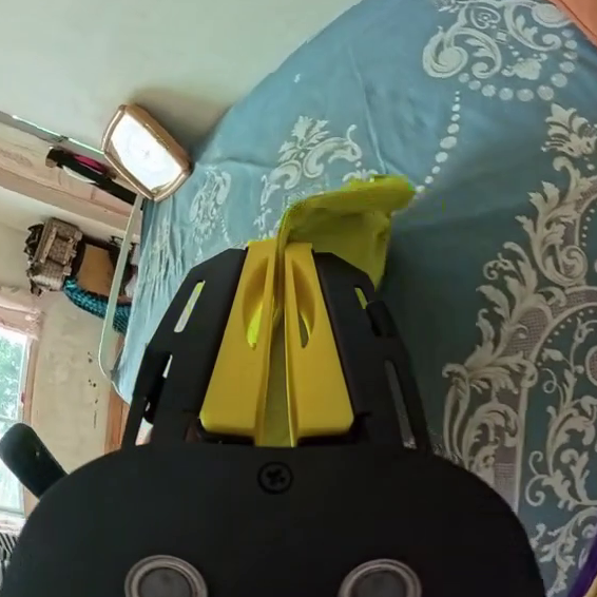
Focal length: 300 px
From the camera, how far is the point at (x=450, y=152)? A rough figure will do.
~34 centimeters

So which is further, the point at (x=23, y=229) or the point at (x=68, y=398)?
the point at (x=68, y=398)

Check whether the point at (x=100, y=302) lies at a greater depth than the point at (x=282, y=92). Answer yes or no.
yes

Is the point at (x=513, y=336) nearer the camera than the point at (x=242, y=196), or is it the reverse?
the point at (x=513, y=336)

